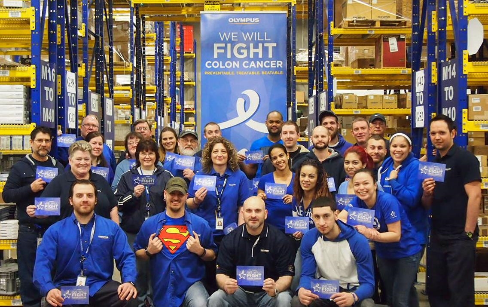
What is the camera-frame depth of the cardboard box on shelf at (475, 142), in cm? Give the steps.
Edges: (468, 142), (484, 141)
Real span parallel to the image plane ≈ 19.3 cm
Apparent span = √((484 − 468)² + (142 − 141)²) = 16 px
Focal length ≈ 550 px
Distance = focal length × real span ÷ apparent span = 550 × 19.3 ÷ 16 = 663.4 cm
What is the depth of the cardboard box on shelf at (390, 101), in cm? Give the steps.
Edges: (382, 101), (397, 101)
Real span parallel to the image plane ≈ 23.6 cm
Apparent span = 397 − 382 = 15 px
Distance = focal length × real span ÷ apparent span = 550 × 23.6 ÷ 15 = 865.3 cm
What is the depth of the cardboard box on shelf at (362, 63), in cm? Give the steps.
Edges: (350, 63), (374, 63)
Real span parallel to the image plane ≈ 38.3 cm
Apparent span = 374 − 350 = 24 px
Distance = focal length × real span ÷ apparent span = 550 × 38.3 ÷ 24 = 877.7 cm
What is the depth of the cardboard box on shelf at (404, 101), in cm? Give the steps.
Edges: (407, 92), (407, 108)
Real span parallel to the image plane ≈ 25.2 cm
Apparent span = 108 − 92 = 16 px
Distance = focal length × real span ÷ apparent span = 550 × 25.2 ÷ 16 = 866.2 cm
